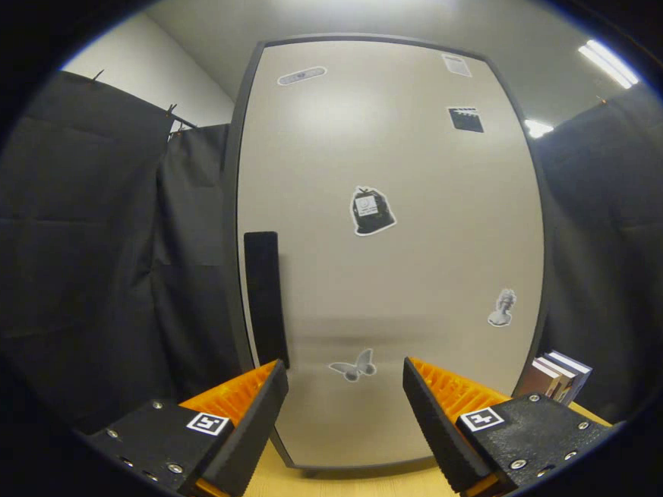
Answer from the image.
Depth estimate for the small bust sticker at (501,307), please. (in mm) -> Approx. 232 millimeters
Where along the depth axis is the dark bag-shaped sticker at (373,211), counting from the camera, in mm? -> Approx. 239 millimeters
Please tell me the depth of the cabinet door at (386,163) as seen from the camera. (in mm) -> Approx. 238 millimeters
